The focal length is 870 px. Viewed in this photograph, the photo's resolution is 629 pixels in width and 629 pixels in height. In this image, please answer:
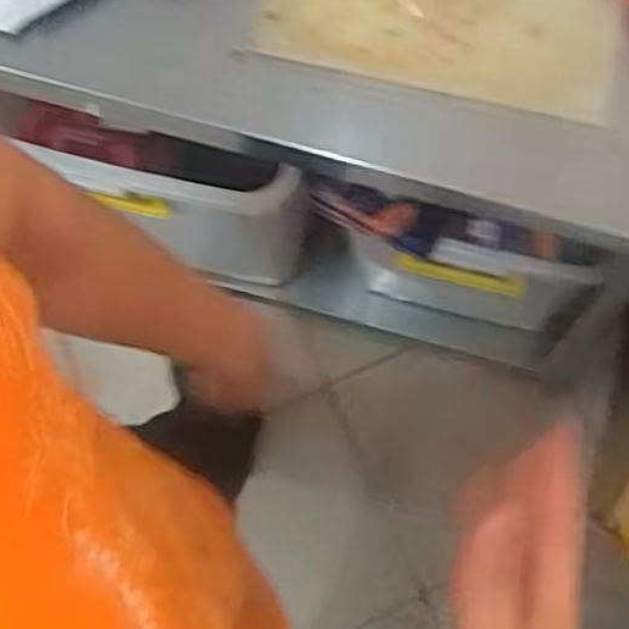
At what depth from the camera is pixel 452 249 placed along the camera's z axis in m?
1.110

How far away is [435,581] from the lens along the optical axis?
4.766ft

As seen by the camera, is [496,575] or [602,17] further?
[602,17]

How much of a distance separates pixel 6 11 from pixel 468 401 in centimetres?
96.1

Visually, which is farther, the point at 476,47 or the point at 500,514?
the point at 476,47

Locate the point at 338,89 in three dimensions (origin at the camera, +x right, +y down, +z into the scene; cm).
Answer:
(2.4, -21.3, 81.8)

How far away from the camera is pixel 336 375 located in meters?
1.623

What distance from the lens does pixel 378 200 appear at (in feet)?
3.445

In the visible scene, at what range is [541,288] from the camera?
1.334 meters

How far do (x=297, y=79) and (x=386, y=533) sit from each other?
0.887 metres

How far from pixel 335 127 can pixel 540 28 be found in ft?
0.722

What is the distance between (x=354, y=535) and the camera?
1.486m

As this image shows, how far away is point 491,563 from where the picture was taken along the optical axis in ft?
1.162

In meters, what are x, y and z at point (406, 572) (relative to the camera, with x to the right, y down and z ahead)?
(0.157, 0.434, 1.465)

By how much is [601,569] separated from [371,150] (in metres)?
0.904

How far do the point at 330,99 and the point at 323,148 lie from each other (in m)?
0.051

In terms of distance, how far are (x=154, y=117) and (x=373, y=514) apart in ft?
2.841

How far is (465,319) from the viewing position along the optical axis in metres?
1.420

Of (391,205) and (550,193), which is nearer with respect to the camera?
(550,193)

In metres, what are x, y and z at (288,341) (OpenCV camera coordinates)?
(-0.045, 0.051, 1.659)

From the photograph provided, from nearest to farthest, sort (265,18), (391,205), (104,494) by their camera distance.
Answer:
(104,494)
(265,18)
(391,205)

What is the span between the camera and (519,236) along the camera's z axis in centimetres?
107.2

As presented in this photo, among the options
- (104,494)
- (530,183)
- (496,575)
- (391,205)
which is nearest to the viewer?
(496,575)
